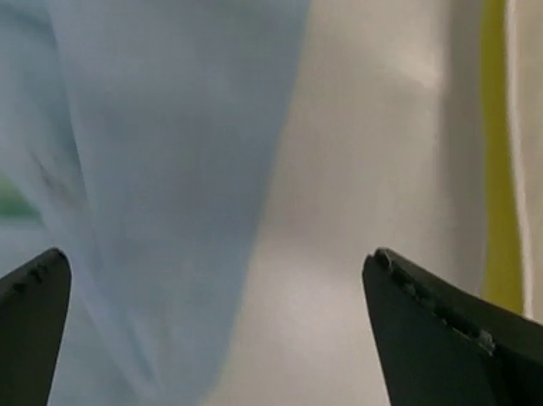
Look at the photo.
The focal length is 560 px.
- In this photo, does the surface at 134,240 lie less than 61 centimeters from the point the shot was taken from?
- yes
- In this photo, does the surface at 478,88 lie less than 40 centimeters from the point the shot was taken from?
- yes
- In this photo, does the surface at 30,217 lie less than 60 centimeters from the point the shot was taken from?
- yes
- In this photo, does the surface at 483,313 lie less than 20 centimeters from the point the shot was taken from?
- yes
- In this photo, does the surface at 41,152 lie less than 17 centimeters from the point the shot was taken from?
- no
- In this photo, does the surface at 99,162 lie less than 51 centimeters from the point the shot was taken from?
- yes
